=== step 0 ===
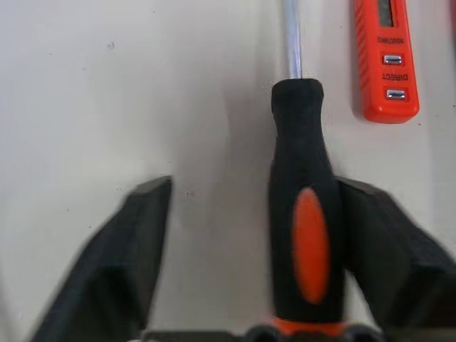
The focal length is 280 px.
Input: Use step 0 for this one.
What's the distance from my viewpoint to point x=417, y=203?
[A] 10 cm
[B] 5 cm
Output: A
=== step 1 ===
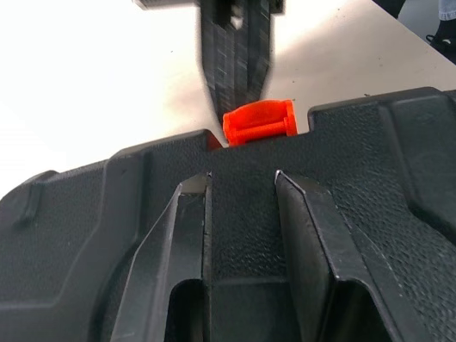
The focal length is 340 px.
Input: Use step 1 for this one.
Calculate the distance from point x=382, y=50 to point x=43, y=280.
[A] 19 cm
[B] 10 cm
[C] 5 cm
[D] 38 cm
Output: A
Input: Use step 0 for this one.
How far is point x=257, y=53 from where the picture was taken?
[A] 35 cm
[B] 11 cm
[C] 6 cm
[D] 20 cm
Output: B
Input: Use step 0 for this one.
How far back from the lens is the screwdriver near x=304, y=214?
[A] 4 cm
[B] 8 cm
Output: B
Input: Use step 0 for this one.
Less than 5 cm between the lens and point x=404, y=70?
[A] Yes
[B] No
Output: B
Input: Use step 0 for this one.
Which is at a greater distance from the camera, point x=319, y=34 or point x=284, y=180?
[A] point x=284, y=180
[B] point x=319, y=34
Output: B
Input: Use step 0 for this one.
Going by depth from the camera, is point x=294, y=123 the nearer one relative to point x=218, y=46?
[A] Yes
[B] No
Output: A
